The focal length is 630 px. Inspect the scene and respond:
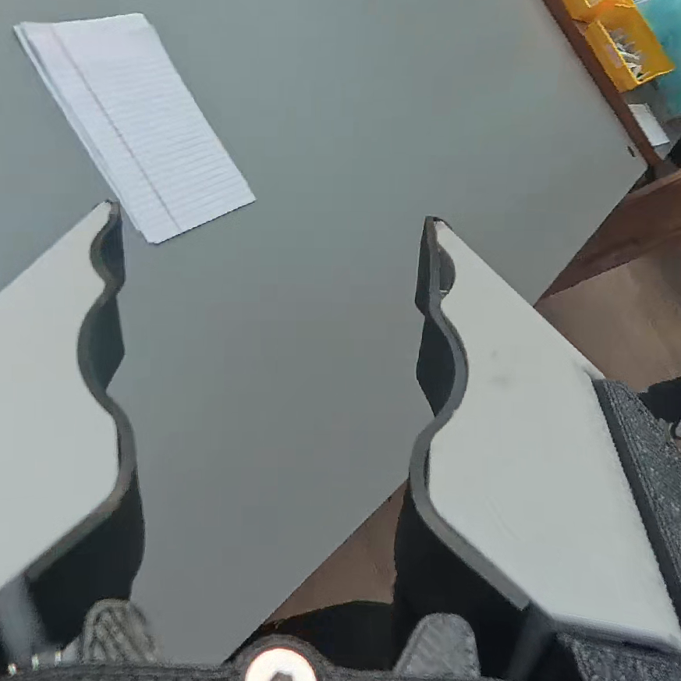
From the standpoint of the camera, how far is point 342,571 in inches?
58.79

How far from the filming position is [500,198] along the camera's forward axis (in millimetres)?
973

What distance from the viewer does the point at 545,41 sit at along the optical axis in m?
1.537

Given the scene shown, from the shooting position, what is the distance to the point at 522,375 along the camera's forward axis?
0.094 metres

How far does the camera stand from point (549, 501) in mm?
77

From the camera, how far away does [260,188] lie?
565 mm

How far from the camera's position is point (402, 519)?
0.260 feet

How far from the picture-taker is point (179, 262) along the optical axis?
0.469 metres
